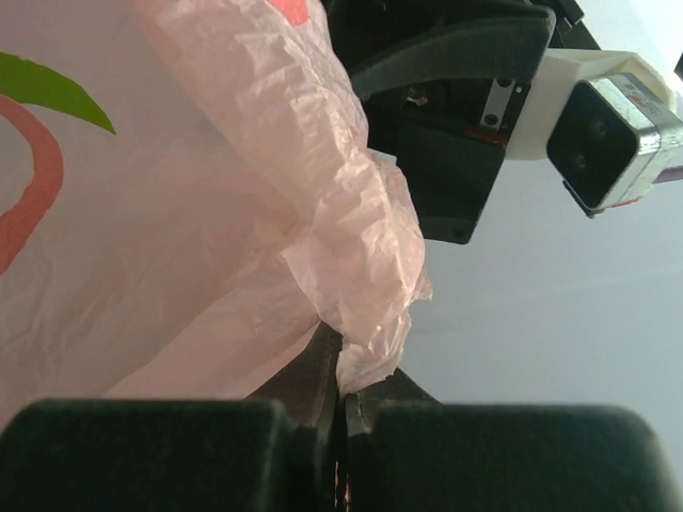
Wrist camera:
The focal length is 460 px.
> Is distance camera to the spot at (331, 154) smaller than 20 centimeters?
[1] Yes
[2] No
1
> What depth would a depth sensor at the camera report for the spot at (476, 269)?
[1] 79 centimeters
[2] 242 centimeters
[3] 138 centimeters
1
> At what distance from the camera does the spot at (439, 91) appear?
[1] 152 centimeters
[2] 21 centimeters
[3] 40 centimeters
[4] 78 centimeters
2
> The spot at (425, 66) closer than 7 centimeters to the lens?
[1] Yes
[2] No
2
